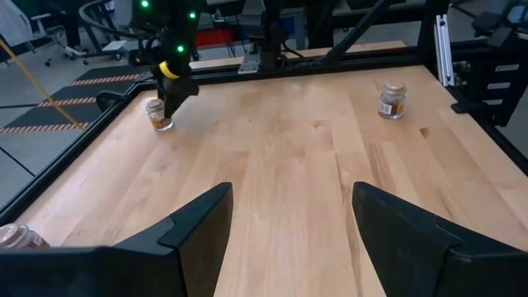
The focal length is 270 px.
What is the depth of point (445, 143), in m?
0.406
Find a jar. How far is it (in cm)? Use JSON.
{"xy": [162, 123], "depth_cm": 54.5}
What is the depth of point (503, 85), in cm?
63.1
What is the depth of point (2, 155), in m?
2.270
